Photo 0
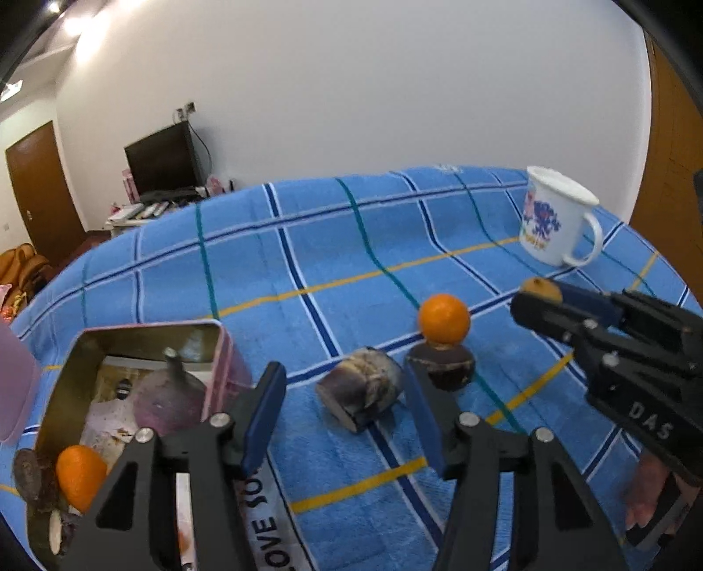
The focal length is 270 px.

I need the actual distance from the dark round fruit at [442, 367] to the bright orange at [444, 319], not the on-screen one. about 3.9 cm
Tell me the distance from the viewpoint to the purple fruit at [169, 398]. about 10.5 cm
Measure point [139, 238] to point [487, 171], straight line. about 45.4 cm
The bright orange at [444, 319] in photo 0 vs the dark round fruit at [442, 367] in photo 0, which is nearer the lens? the dark round fruit
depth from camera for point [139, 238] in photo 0 about 21.9 cm
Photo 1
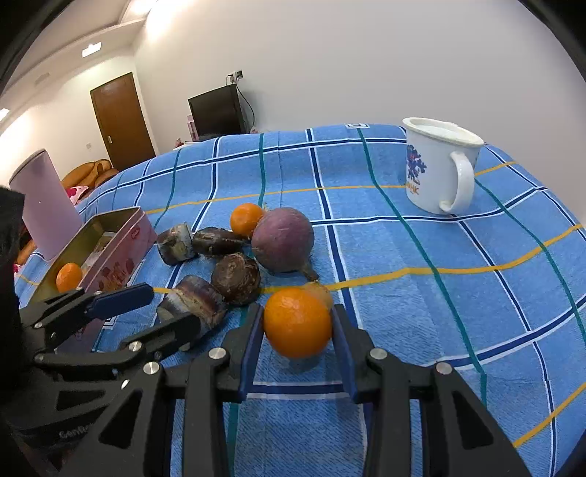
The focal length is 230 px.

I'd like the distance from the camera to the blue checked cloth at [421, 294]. about 14.3 cm
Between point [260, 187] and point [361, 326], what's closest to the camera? point [361, 326]
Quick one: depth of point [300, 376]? about 12.1 cm
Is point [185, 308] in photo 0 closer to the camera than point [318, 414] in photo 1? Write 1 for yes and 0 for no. 0
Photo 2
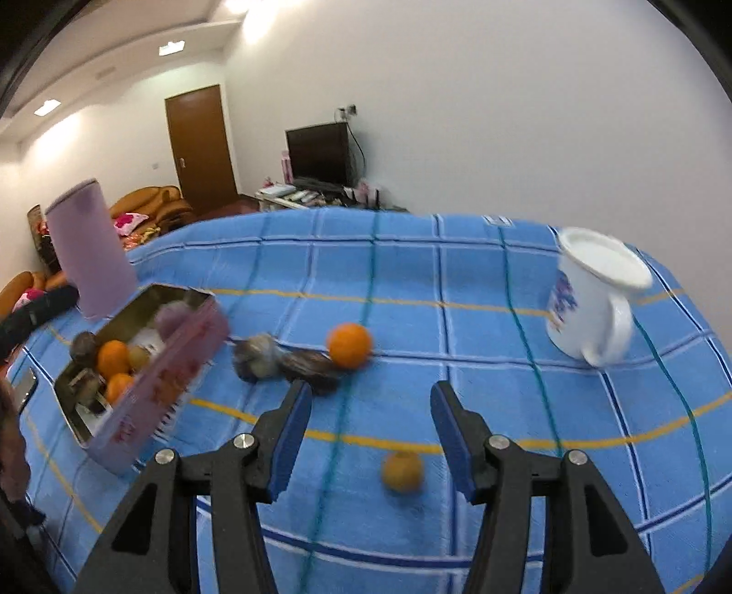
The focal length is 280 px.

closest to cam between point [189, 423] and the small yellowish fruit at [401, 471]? the small yellowish fruit at [401, 471]
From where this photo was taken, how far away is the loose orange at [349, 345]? about 20.8 cm
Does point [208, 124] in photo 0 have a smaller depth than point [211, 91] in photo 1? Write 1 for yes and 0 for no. 1
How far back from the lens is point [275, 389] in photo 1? about 11.6 cm
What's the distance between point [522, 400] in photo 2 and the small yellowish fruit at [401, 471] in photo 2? about 10.7 cm
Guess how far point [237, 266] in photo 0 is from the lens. about 23.3 cm
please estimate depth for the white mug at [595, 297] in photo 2 about 16.7 cm
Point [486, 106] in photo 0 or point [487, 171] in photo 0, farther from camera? point [486, 106] in photo 0
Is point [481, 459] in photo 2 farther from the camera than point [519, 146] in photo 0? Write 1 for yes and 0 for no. 0
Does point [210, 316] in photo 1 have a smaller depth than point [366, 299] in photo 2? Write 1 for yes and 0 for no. 1
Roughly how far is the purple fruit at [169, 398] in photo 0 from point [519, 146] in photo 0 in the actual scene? about 130.2 cm
